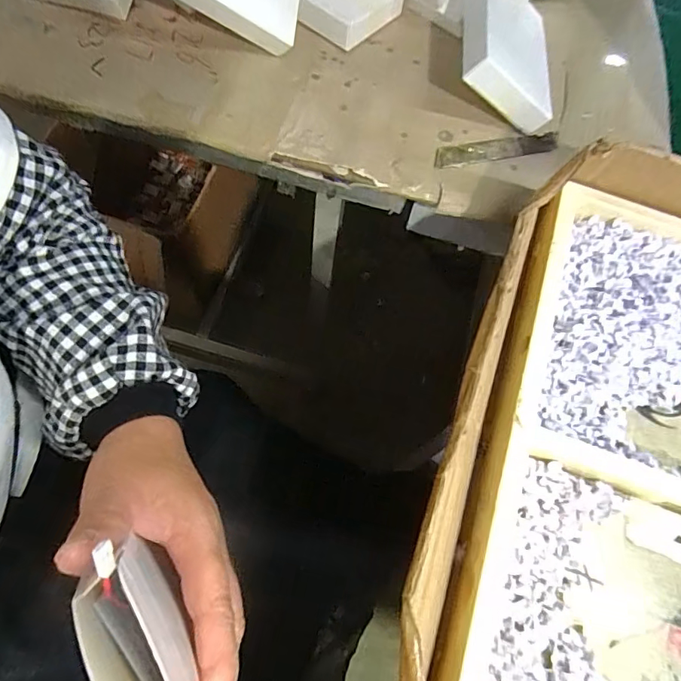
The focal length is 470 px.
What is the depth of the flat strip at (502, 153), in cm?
33.7
